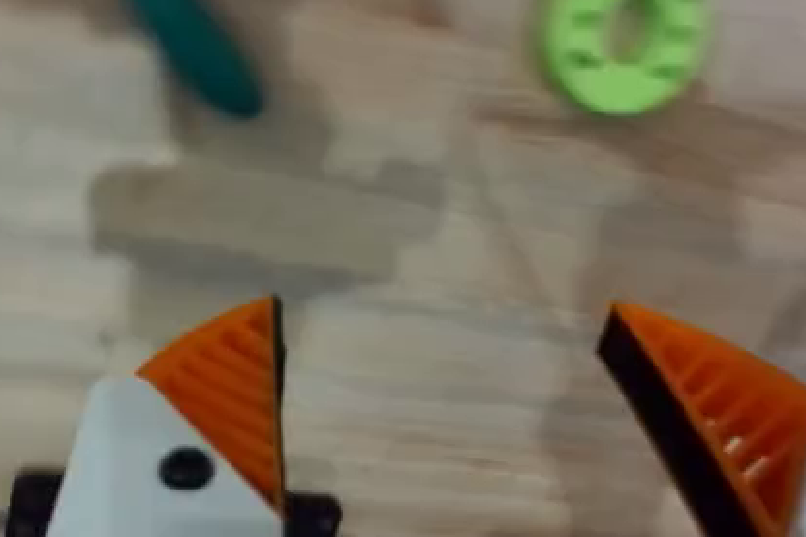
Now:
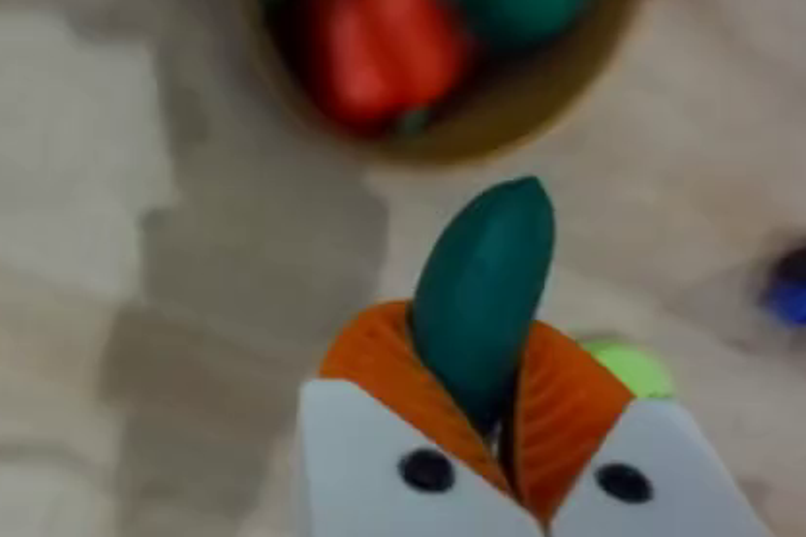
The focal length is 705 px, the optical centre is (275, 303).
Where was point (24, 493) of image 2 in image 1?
[56, 172]
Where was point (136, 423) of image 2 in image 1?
[148, 88]
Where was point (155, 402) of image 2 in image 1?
[163, 63]
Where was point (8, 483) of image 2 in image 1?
[40, 163]
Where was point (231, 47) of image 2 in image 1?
out of view
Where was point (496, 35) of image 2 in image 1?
out of view
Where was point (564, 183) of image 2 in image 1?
out of view
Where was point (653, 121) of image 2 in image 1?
out of view
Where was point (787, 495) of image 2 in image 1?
out of view
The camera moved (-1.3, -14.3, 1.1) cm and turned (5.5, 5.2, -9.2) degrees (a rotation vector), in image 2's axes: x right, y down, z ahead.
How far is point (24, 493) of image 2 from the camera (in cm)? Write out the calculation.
Match in image 1: (56, 172)
Lens distortion: small
Corrected for the turn = (56, 172) rotated by (-5.5, -5.2, 9.2) degrees = (7, 199)
Shift in y = 199 - 493 = -294 px
Pixels from centre = 199 - 303 = -104 px
Depth = (focal length · move down - pixels from centre · move ahead) / shift = (705 · (-14.3) - (-104) · 1.1) / (-294) = (-10081.5 - (-114.4)) / (-294) = -9967.1 / (-294) = 33.9 cm
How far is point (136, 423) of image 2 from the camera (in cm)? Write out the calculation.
Match in image 1: (148, 88)
Lens distortion: small
Corrected for the turn = (148, 88) rotated by (-5.5, -5.2, 9.2) degrees = (116, 134)
Shift in y = 134 - 423 = -289 px
Pixels from centre = 134 - 303 = -169 px
Depth = (focal length · move down - pixels from centre · move ahead) / shift = (705 · (-14.3) - (-169) · 1.1) / (-289) = (-10081.5 - (-185.9)) / (-289) = -9895.6 / (-289) = 34.2 cm
